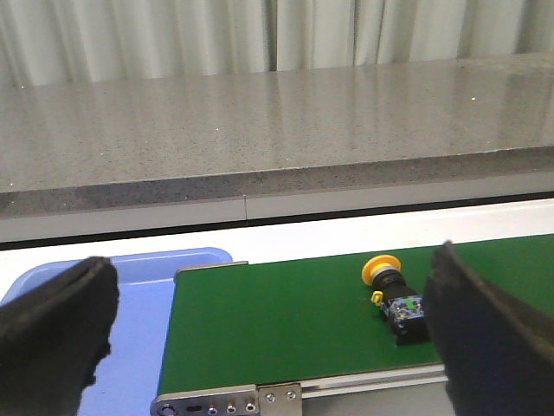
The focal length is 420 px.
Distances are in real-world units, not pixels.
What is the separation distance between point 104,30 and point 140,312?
832mm

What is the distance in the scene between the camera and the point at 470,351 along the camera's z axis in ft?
0.291

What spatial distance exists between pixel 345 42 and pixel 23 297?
3.656 ft

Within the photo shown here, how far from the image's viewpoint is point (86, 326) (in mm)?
92

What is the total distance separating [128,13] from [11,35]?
11.84 inches

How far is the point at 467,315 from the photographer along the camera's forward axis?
0.296 ft

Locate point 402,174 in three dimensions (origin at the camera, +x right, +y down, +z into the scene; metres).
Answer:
(0.189, -0.021, 0.640)

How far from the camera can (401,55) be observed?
1.170 m

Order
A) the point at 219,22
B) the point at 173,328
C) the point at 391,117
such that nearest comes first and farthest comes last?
the point at 173,328 < the point at 391,117 < the point at 219,22

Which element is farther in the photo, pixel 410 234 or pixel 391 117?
pixel 391 117

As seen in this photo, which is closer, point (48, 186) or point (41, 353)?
point (41, 353)

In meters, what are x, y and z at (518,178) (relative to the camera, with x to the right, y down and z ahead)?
(0.374, -0.015, 0.666)

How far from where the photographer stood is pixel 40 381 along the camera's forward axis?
0.077 m

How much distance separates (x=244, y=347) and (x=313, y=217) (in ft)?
1.078

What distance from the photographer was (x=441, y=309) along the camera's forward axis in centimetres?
10.0

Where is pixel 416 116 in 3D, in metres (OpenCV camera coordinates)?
(0.261, -0.135, 0.800)

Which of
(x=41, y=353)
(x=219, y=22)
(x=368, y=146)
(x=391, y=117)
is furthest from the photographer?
(x=219, y=22)

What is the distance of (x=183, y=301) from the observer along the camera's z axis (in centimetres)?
42.0

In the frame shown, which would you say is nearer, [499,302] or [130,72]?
[499,302]

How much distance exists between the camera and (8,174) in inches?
25.22

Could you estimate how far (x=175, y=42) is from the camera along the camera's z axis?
110.5 centimetres

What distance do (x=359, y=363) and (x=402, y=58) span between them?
1013 millimetres

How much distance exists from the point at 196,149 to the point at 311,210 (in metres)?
0.211
